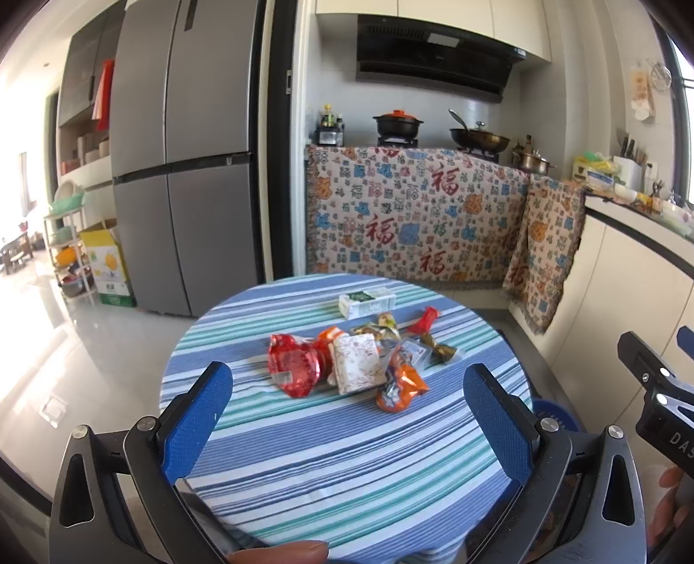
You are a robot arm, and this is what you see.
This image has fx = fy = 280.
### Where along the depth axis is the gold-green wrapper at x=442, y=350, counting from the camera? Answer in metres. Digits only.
0.42

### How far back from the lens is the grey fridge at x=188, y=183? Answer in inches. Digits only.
35

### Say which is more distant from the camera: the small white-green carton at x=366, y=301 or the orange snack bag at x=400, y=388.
small white-green carton

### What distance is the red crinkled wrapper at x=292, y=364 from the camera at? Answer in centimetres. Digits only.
37

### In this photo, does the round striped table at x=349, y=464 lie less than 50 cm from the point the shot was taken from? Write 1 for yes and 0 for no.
1

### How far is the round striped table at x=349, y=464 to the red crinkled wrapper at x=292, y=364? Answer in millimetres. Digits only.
161

